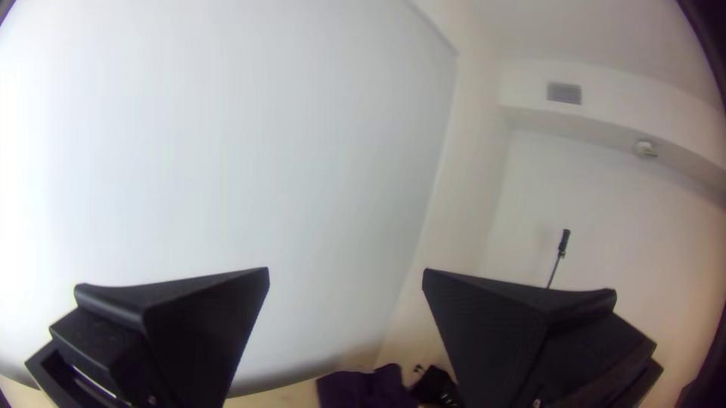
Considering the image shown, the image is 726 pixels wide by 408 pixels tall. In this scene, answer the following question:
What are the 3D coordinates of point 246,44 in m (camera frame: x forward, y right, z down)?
(0.435, -0.203, -0.342)

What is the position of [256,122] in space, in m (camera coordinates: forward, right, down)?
(0.497, -0.182, -0.180)

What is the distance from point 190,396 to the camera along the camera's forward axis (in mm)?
47

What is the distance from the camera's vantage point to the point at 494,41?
3.629 ft

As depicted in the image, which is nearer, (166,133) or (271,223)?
(166,133)

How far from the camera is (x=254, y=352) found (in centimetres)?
60.6

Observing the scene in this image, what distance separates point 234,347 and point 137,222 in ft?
1.530

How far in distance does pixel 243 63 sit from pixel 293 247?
1.438ft

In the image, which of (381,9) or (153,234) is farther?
(381,9)

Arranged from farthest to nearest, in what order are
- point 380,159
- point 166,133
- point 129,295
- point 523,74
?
point 523,74, point 380,159, point 166,133, point 129,295

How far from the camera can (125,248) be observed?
365 mm

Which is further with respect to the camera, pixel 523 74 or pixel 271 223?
pixel 523 74

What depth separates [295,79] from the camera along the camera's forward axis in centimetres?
52.6

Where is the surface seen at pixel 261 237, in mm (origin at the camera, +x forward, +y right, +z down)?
(561, -186, 64)

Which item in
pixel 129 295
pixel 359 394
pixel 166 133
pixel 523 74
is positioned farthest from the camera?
pixel 523 74

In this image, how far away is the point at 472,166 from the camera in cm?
117.0

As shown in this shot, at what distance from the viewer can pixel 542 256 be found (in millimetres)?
1351

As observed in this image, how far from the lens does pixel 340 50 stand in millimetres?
576

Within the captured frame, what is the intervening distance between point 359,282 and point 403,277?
0.256 meters

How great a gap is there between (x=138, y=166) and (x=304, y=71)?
40.9 centimetres

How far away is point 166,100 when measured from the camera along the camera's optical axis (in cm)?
36.8

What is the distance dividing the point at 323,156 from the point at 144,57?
0.471 m

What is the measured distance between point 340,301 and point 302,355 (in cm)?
22.1
